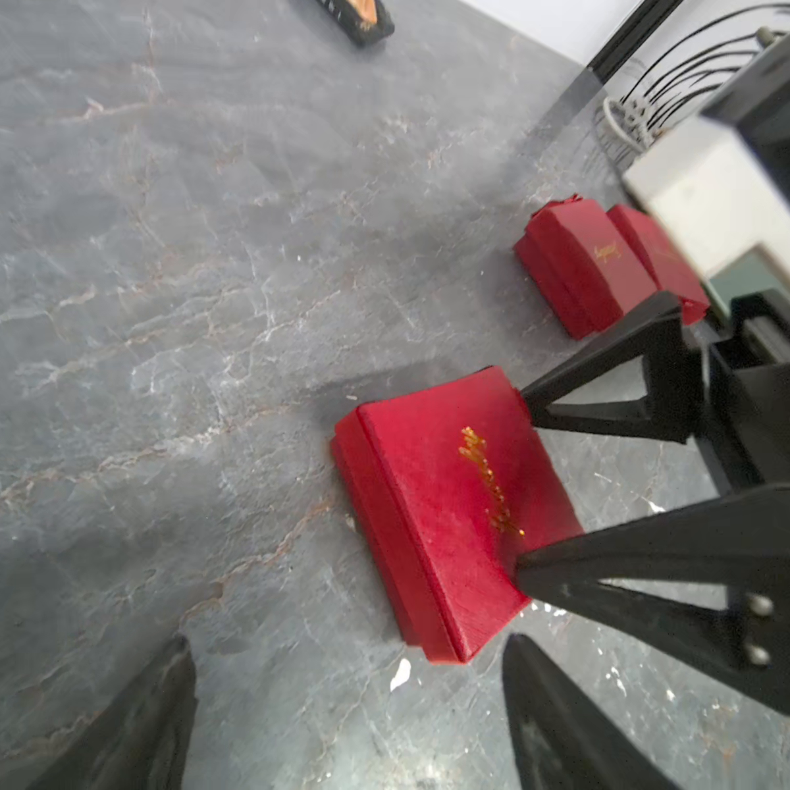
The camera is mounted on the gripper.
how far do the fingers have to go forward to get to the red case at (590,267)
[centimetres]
23.6 centimetres.

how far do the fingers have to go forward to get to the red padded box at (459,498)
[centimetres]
6.7 centimetres.

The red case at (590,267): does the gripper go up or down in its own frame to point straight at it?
Up.

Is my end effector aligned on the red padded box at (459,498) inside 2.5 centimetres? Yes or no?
No.

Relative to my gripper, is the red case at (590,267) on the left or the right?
Right.

